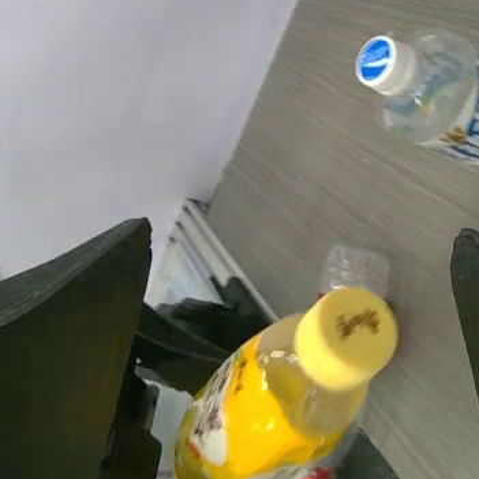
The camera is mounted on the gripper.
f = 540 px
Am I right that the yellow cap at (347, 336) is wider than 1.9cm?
Yes
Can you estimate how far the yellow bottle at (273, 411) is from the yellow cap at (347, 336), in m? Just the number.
0.055
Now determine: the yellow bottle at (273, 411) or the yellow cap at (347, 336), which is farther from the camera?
yellow bottle
